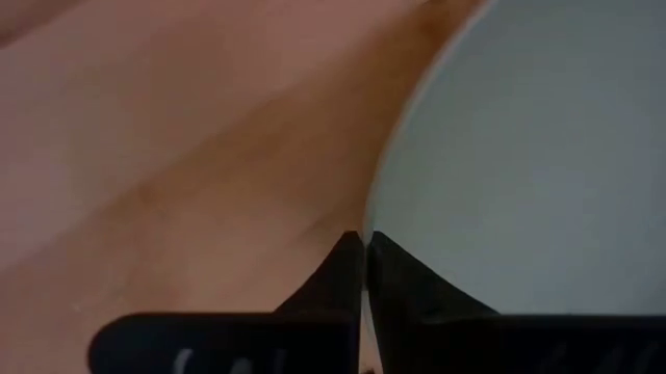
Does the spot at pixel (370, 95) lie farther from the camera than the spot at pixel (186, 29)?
yes
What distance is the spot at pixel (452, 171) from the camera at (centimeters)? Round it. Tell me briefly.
Somewhere near 12 centimetres.
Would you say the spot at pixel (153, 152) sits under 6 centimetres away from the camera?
no
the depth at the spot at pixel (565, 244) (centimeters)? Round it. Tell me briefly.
It's roughly 15 centimetres from the lens.
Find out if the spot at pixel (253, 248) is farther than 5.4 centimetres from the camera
yes
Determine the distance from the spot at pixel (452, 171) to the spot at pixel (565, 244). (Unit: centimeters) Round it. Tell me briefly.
Estimated: 7 centimetres.
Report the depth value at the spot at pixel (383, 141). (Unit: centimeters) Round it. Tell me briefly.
About 13 centimetres from the camera.
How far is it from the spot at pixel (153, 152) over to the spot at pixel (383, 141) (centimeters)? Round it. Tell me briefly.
They're about 8 centimetres apart.
